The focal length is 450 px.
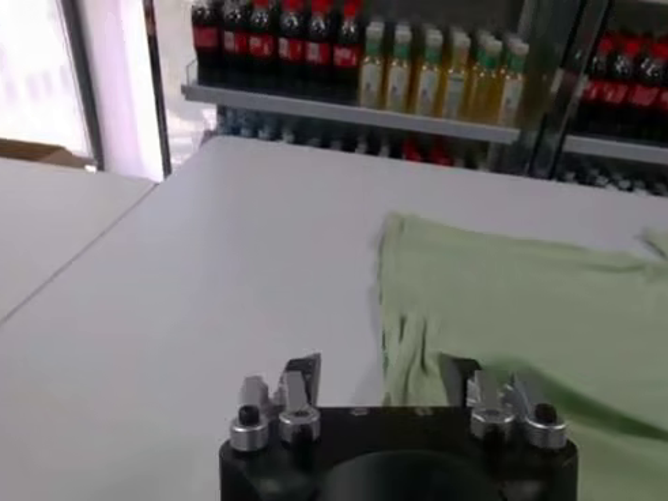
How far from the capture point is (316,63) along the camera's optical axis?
3.722 feet

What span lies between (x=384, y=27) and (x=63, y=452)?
1.12 meters

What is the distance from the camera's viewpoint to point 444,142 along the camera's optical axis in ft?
4.45

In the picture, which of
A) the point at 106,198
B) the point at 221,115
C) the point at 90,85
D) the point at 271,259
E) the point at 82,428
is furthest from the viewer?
the point at 90,85

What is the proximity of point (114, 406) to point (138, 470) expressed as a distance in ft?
0.17

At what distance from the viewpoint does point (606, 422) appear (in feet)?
1.05

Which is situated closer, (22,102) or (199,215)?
(199,215)

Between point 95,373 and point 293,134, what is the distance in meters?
1.14

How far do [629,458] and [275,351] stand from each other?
26.3 centimetres

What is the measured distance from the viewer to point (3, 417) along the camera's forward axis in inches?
11.45

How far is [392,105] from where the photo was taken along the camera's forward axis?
3.818 feet

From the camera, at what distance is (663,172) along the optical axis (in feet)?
4.50

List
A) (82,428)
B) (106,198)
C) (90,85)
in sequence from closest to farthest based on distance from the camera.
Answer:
(82,428) < (106,198) < (90,85)

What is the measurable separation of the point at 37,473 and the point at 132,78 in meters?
1.89

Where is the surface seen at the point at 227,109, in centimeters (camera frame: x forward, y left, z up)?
(153.8, 35.6, 47.4)

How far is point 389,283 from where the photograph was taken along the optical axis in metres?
0.44

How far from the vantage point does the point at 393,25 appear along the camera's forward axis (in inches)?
45.22

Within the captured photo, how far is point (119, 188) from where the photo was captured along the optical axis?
1.800 ft

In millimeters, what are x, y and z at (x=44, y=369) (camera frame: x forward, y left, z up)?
(323, 204, -84)

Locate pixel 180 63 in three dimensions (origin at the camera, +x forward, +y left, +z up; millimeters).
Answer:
(1649, 552, 673)

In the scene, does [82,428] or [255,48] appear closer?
[82,428]

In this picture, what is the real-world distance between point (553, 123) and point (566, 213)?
0.55 m

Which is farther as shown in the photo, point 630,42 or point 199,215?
point 630,42
